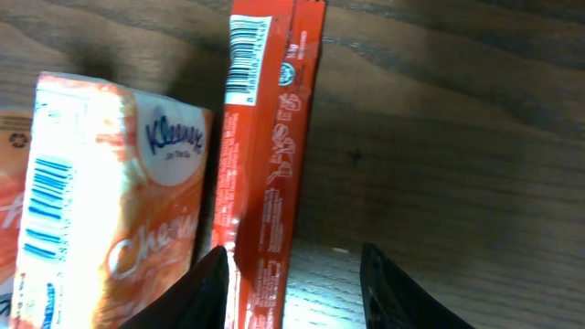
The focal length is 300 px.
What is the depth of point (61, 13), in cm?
12.7
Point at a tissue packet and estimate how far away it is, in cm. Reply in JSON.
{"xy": [119, 147], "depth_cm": 6.7}
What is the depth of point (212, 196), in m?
0.116
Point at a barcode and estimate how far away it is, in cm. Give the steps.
Pixel: (46, 243)
Endpoints: (43, 261), (51, 157)
Size in the image = √((51 − 43)² + (261 − 157)²) = 104 px
Physical size ≈ 2.5 cm
Depth = focal length × physical size / size in the image = 300 × 2.5 / 104 = 7.2 cm
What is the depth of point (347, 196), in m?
0.107
